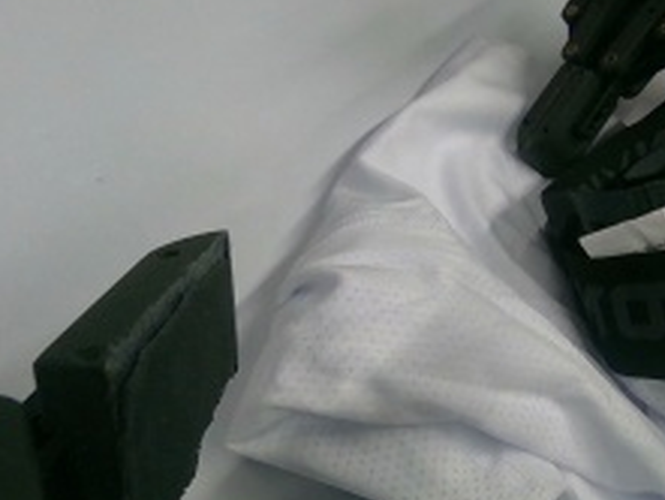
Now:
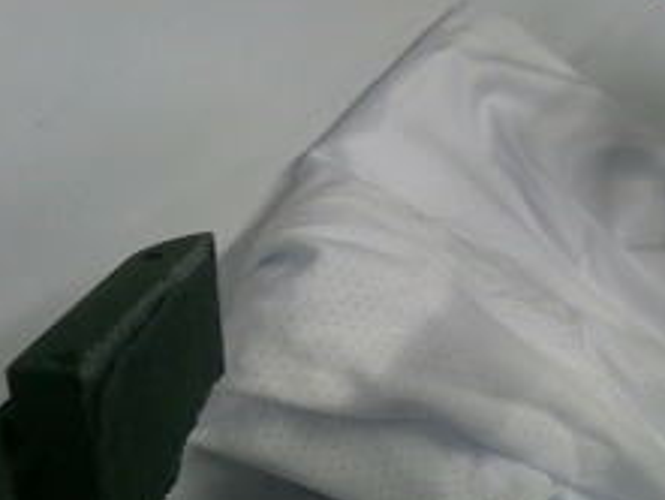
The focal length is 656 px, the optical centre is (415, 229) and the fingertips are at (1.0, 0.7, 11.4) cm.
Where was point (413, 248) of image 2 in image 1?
[427, 262]
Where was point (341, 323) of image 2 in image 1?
[363, 338]
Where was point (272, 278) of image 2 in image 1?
[301, 305]
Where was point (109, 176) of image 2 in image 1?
[159, 220]
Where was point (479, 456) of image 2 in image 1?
[496, 456]
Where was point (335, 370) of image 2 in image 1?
[359, 380]
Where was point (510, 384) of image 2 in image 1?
[518, 378]
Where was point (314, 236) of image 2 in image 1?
[336, 264]
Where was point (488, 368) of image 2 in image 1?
[498, 365]
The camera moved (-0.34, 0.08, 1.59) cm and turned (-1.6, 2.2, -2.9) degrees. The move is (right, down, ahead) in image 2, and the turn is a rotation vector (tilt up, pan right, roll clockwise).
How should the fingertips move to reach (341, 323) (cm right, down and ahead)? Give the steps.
In image 1: (363, 338)
Lens distortion: small
Corrected for the turn = (363, 338) rotated by (1.6, -2.2, 2.9) degrees = (333, 316)
Parallax in x = 333 - 341 = -8 px, too small to triangulate
Depth by eye ~ 13.0 cm
Right of the camera = (x - centre x) * depth / focal length = (341 - 415) * 13.0 / 656 = -1.5 cm
Down from the camera = (y - centre y) * depth / focal length = (323 - 229) * 13.0 / 656 = 1.9 cm
Offset = (right, down, depth) - fingertips = (-1.5, 1.9, 13.0) - (1.0, 0.7, 11.4) = (-2.5, 1.2, 1.6) cm
Would closing now pinch that exact spot? maybe
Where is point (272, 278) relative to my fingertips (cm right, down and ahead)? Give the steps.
In image 1: (301, 305)
Lens distortion: small
Corrected for the turn = (301, 305) rotated by (1.6, -2.2, 2.9) degrees = (272, 280)
Parallax in y = 280 - 278 = 2 px, too small to triangulate
Depth by eye ~ 13.7 cm
Right of the camera = (x - centre x) * depth / focal length = (272 - 415) * 13.7 / 656 = -3.0 cm
Down from the camera = (y - centre y) * depth / focal length = (278 - 229) * 13.7 / 656 = 1.0 cm
Offset = (right, down, depth) - fingertips = (-3.0, 1.0, 13.7) - (1.0, 0.7, 11.4) = (-4.0, 0.3, 2.3) cm
Would closing now pinch that exact spot? no
